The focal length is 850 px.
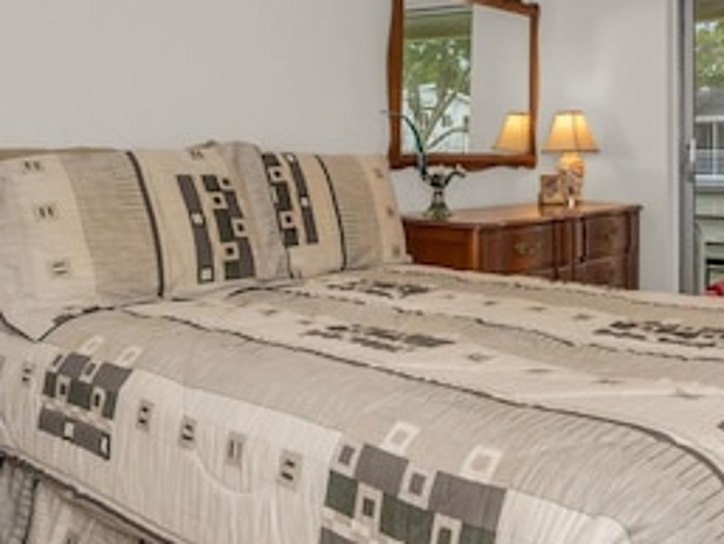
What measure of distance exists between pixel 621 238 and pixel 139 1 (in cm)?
245

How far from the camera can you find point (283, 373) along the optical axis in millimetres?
1580

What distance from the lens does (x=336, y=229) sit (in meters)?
2.75

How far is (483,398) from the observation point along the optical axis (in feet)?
4.38

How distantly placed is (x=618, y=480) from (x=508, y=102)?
3.34 m

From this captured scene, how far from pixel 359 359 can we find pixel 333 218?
1196 millimetres

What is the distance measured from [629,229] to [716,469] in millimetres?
3171

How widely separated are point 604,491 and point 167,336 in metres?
1.09

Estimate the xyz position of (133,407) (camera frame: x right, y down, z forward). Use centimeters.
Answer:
(-41, 24, 175)

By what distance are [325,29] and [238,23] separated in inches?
16.1

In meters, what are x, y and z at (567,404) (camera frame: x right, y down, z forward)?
(0.32, 0.20, 1.29)

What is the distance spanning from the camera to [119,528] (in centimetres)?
182

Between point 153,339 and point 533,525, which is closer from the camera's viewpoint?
point 533,525

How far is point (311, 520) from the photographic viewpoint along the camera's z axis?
1.35m

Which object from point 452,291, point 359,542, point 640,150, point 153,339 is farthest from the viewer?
point 640,150

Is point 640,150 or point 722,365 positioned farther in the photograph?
point 640,150

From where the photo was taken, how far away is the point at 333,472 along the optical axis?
133 cm

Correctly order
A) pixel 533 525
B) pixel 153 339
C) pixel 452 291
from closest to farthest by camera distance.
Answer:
pixel 533 525, pixel 153 339, pixel 452 291

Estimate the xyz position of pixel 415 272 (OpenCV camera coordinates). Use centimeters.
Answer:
(18, -1, 272)

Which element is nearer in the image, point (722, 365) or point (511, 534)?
point (511, 534)

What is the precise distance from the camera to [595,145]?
13.6 feet

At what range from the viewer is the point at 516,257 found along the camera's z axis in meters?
3.42

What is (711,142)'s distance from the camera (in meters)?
4.13
